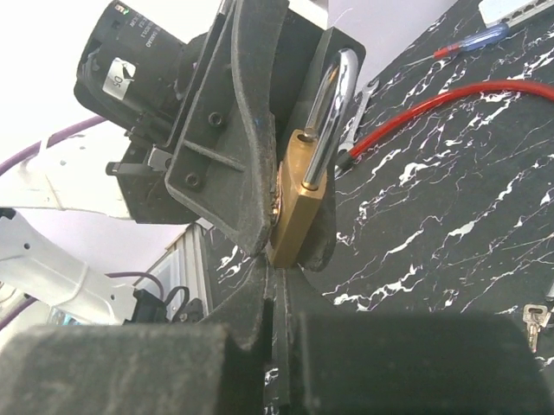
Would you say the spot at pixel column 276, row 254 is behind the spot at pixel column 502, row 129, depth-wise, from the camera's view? no
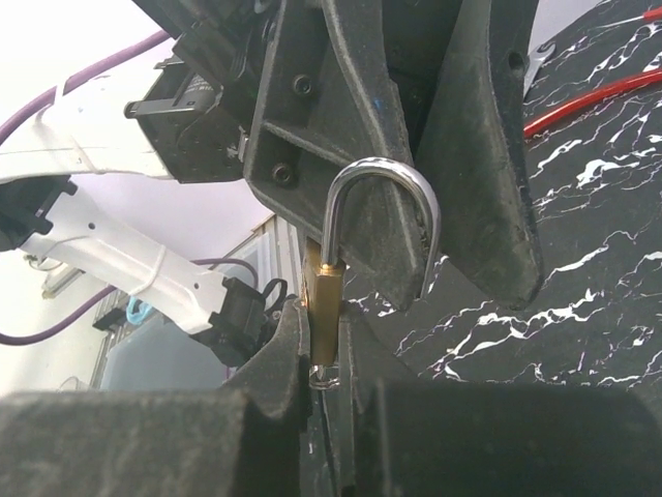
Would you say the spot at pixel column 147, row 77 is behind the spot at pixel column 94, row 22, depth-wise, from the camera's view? no
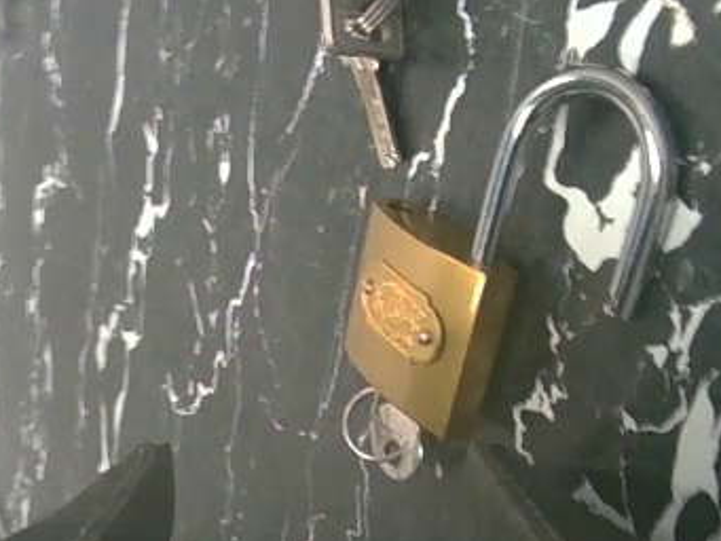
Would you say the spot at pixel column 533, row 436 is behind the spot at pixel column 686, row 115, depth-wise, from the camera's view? yes
